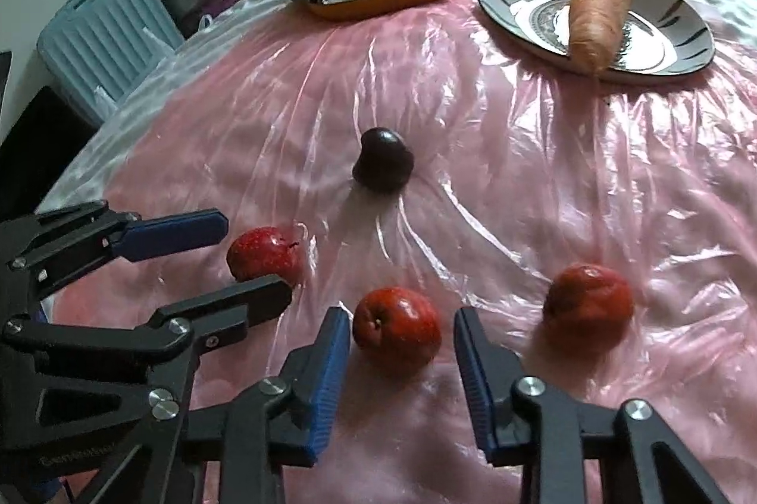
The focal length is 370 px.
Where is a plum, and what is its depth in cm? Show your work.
Location: (383, 161)
Edge pixels: (376, 194), (393, 130)
Size in pixels = √((393 − 376)² + (194 − 130)²) = 66 px
Actual size ≈ 3.0 cm
Depth = focal length × actual size ÷ size in pixels = 370 × 3.0 ÷ 66 = 16.8 cm
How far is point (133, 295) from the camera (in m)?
0.167
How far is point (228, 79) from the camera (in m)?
0.246
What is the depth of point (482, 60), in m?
0.197
